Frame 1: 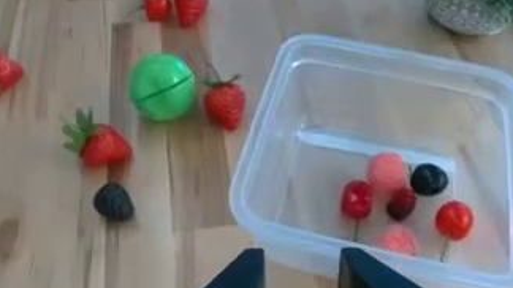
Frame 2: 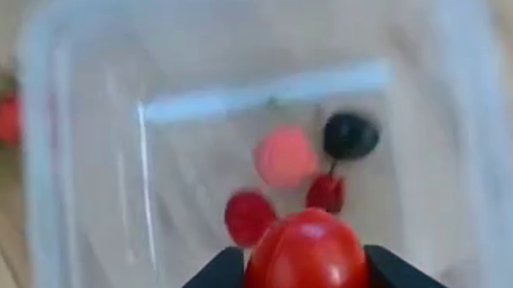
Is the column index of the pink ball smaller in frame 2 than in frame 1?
Yes

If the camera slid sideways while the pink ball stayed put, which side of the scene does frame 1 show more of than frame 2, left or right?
Left

